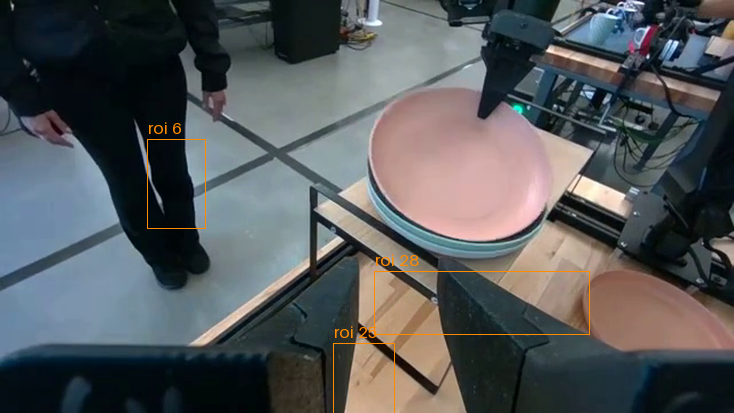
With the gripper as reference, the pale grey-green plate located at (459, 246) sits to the right.
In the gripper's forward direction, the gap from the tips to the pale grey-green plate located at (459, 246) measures 214 millimeters.
